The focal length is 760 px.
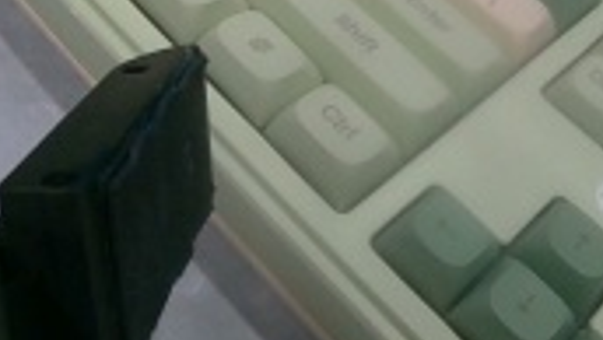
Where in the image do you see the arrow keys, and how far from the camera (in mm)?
[524,299], 136 mm

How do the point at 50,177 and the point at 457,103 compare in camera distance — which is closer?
the point at 50,177

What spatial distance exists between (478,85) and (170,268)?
0.310 ft

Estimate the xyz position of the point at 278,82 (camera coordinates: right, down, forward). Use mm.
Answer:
(-4, -17, 151)

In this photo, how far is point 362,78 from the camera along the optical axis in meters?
0.156

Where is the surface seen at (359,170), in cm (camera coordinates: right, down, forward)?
(1.1, 0.0, 14.6)

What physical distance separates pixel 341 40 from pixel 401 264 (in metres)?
0.049

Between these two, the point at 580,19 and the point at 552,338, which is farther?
the point at 580,19

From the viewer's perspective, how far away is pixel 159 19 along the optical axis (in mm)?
163

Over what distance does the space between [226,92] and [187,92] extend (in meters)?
0.065

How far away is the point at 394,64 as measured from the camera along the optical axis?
0.158 meters

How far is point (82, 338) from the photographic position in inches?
2.96

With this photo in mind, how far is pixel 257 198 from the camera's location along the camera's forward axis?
14.8cm

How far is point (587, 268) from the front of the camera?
0.140 m

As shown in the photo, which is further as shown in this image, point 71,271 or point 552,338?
point 552,338

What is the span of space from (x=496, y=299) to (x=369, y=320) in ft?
0.074

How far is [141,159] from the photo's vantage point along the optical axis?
3.12 inches

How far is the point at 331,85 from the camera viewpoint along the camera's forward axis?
6.02 inches
